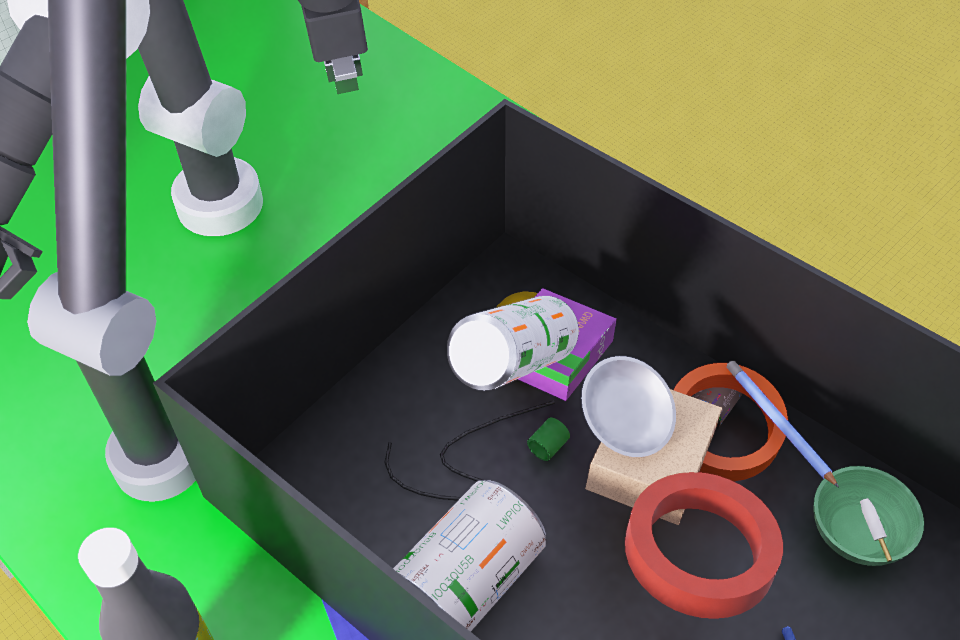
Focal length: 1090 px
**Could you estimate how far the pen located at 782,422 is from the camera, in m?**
0.871 metres from the camera.

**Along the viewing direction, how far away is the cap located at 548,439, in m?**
About 0.921 metres from the camera.

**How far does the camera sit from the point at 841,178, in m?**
About 2.266 metres from the camera.

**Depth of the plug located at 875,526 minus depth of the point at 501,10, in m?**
Close to -1.789 metres.

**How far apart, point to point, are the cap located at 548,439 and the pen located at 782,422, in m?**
Straight line: 0.191 metres.

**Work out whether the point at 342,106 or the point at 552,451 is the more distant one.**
I think the point at 342,106.

